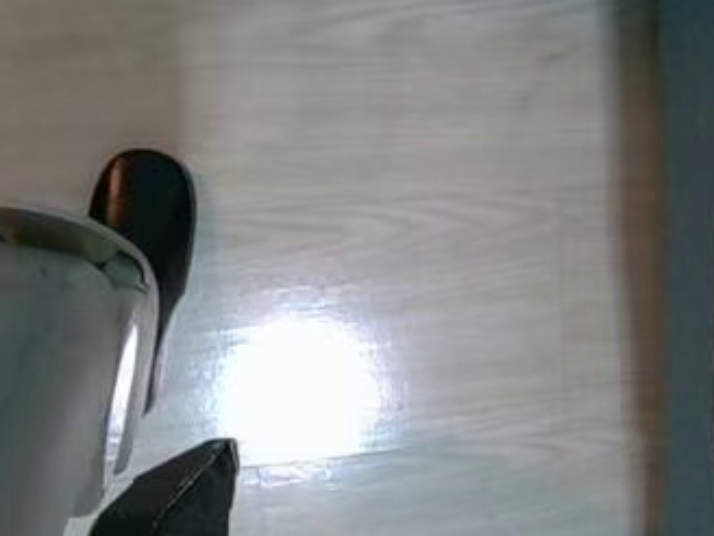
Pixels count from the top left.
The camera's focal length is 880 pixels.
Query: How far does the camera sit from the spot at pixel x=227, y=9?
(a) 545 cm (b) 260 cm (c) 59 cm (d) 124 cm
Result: c
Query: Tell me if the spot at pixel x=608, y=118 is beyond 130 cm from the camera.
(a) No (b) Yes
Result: a
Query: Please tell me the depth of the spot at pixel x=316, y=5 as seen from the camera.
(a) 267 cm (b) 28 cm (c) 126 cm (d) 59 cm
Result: d
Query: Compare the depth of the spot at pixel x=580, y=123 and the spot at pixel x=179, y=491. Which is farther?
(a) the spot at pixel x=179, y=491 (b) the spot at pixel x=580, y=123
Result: b
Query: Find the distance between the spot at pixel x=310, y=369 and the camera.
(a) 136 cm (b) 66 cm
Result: b
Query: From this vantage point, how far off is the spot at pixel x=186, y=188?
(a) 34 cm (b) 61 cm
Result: b
